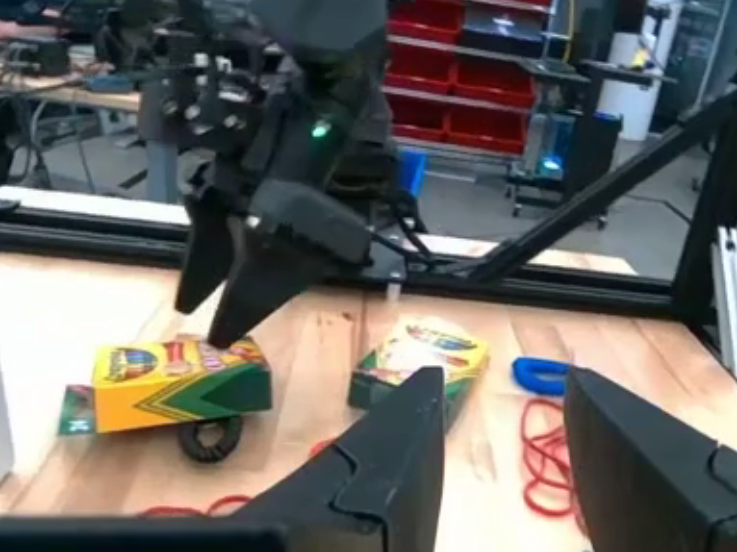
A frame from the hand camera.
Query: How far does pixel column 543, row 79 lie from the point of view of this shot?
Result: 3421 millimetres.
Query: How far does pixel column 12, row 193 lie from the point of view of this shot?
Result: 733 millimetres.
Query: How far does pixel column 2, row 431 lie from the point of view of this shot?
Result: 338 millimetres.
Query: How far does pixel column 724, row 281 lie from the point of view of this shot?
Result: 551 millimetres.
